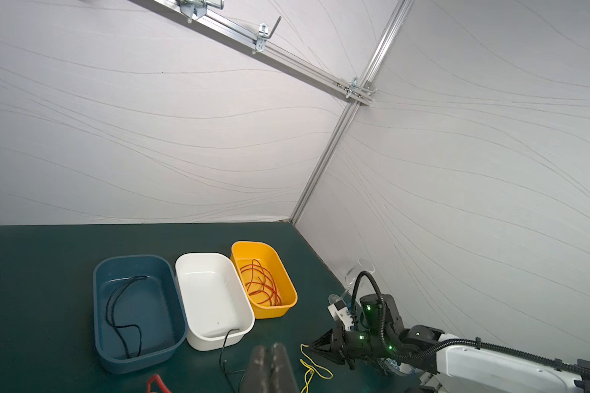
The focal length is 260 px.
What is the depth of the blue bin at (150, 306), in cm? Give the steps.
Actual size ≈ 25.0 cm
Edges: (135, 255), (143, 367)
Size in the image = √((143 − 135)² + (367 − 255)²) = 112 px
Distance = focal length × actual size ÷ size in the image = 260 × 25.0 ÷ 112 = 58.0 cm
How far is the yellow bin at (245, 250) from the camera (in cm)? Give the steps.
Actual size ≈ 25.5 cm
Edges: (248, 241), (280, 315)
Size in the image = √((280 − 248)² + (315 − 241)²) = 81 px
Distance = focal length × actual size ÷ size in the image = 260 × 25.5 ÷ 81 = 81.9 cm
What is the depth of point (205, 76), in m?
0.67
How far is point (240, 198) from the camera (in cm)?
99.2
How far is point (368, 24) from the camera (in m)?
0.81
